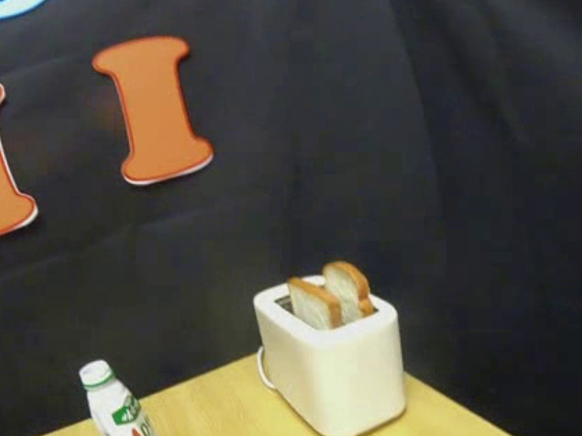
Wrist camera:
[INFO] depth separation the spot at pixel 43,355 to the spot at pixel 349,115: 21.1 cm
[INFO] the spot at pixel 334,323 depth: 43.9 cm
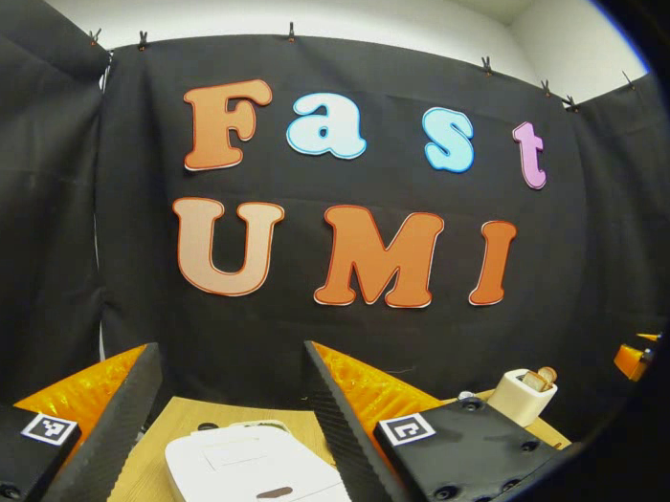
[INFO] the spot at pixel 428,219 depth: 89.5 cm
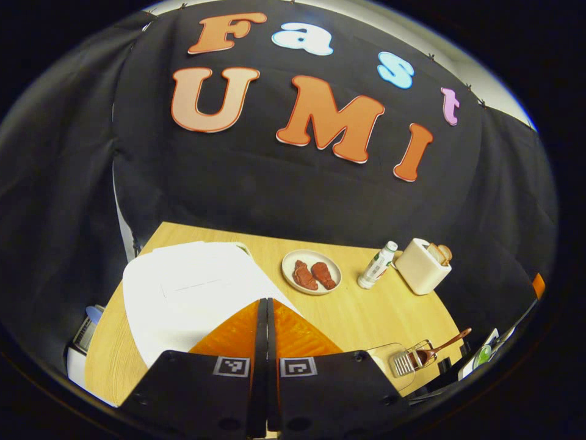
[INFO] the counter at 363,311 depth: 52.2 cm
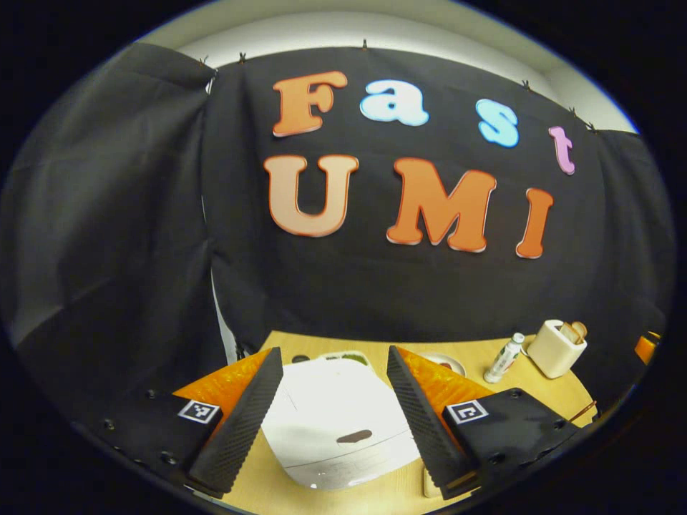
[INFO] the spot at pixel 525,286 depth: 70.8 cm
